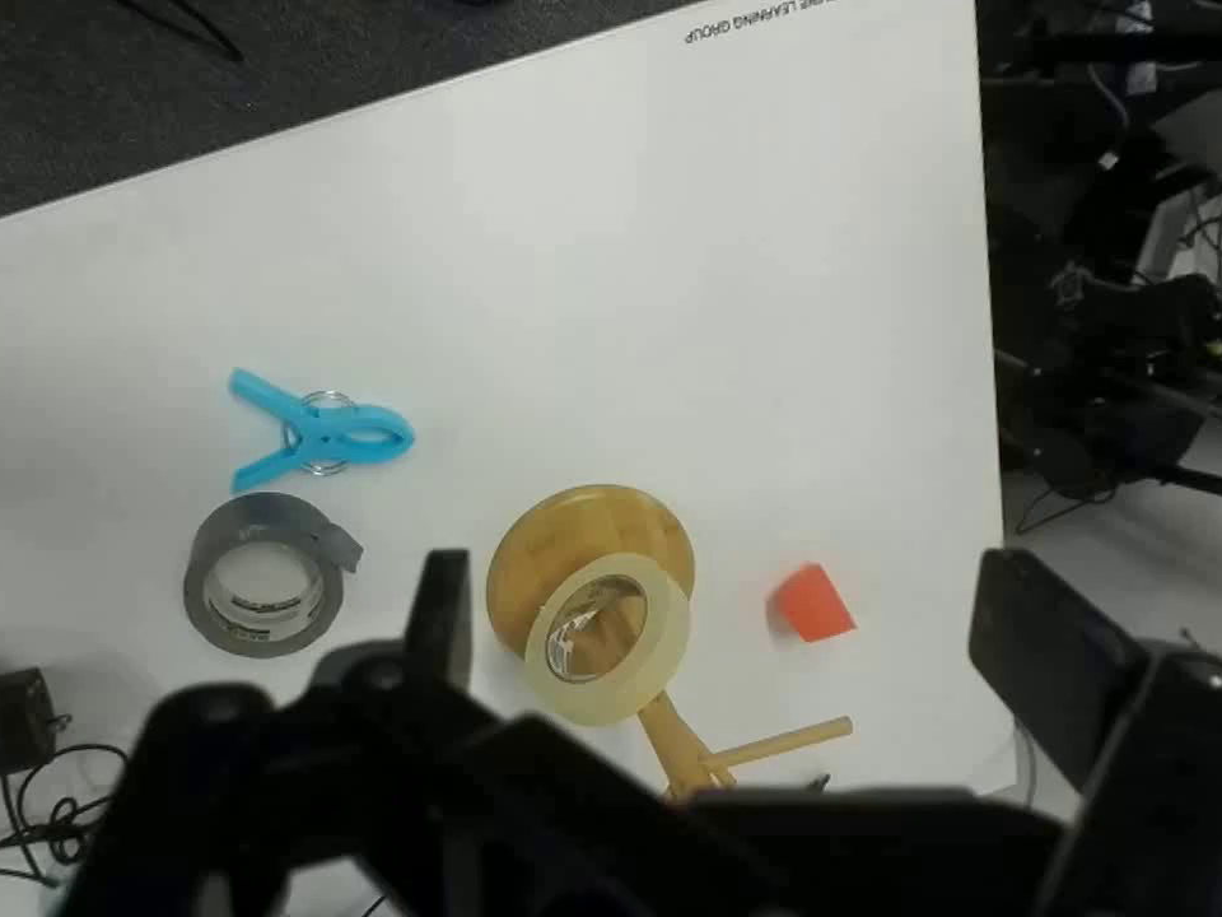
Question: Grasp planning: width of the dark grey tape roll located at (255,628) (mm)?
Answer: About 103mm, judging by the image.

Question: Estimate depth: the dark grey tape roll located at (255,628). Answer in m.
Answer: I'd estimate 0.651m.

